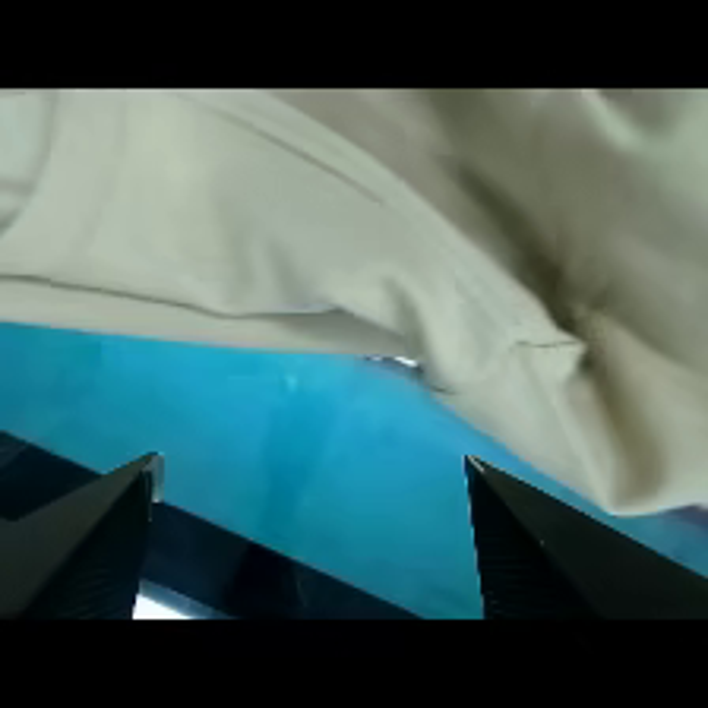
Along the viewing direction, how far away is the surface at (191,169)? A rough figure will do.

273 mm.

Guess how far the surface at (561,298) is from the lens. A rough figure will do.

288 mm.

i need the depth for the surface at (273,184)
A rough figure will do.

275 mm.

how far away is the surface at (681,213) from the camera in this shot
A rough figure will do.

273 mm.

